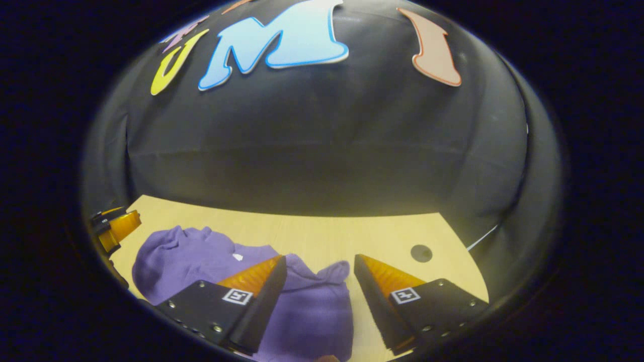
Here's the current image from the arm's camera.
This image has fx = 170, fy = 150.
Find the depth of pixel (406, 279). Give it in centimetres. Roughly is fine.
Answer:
9 cm
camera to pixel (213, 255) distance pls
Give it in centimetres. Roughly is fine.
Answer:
23 cm
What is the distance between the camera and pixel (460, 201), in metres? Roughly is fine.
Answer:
0.36 m
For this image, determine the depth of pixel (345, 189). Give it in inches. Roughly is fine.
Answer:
15 in
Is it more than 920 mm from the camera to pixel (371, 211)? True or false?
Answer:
false
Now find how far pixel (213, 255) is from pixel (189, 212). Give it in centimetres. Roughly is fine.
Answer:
22 cm
